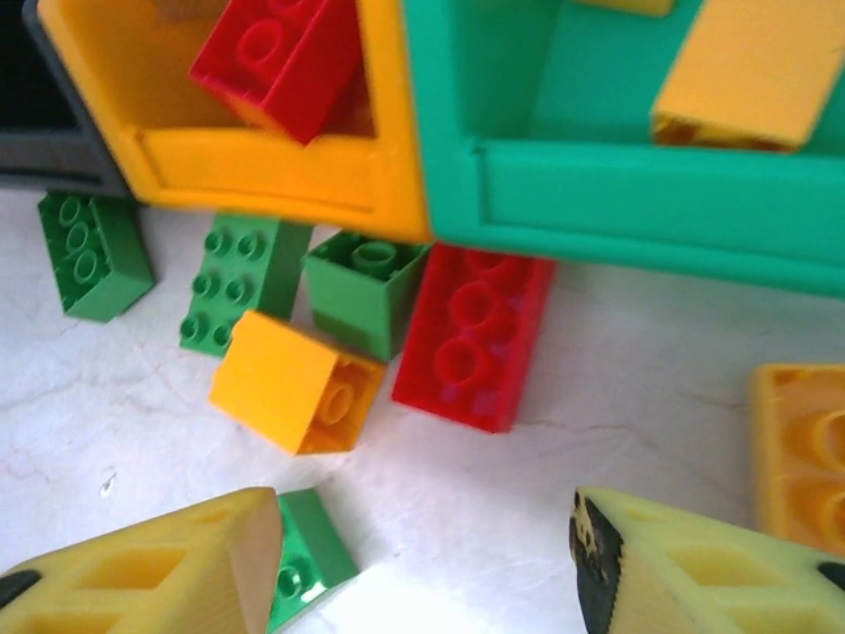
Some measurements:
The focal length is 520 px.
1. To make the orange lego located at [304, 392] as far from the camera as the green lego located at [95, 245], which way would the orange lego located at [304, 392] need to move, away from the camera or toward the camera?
away from the camera
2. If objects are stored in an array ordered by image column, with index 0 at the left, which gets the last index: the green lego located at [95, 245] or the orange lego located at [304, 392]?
the orange lego
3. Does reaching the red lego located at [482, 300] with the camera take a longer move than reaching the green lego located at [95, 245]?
no
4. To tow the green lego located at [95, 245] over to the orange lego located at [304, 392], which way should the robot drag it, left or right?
right
